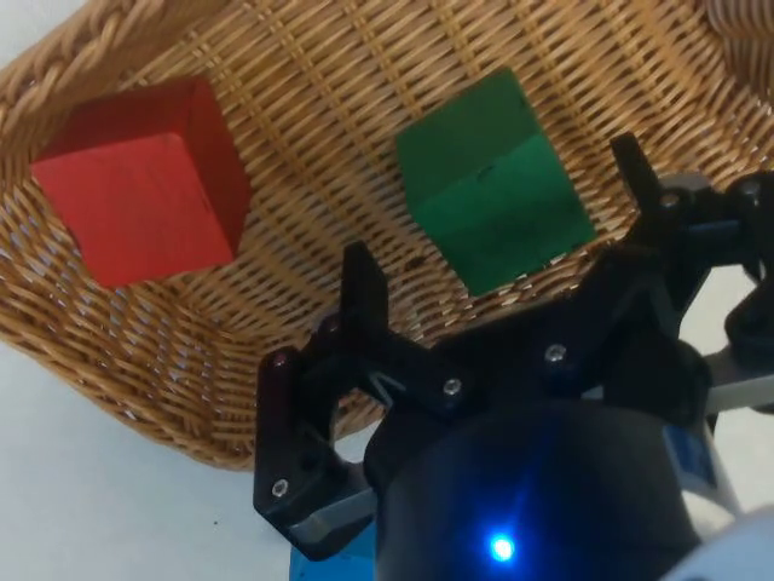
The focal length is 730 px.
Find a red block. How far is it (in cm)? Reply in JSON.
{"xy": [143, 180], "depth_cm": 23.1}
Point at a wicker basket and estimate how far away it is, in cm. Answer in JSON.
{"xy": [302, 147], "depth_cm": 28.5}
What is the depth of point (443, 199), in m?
0.219
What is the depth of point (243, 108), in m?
0.274
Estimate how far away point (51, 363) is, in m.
0.285
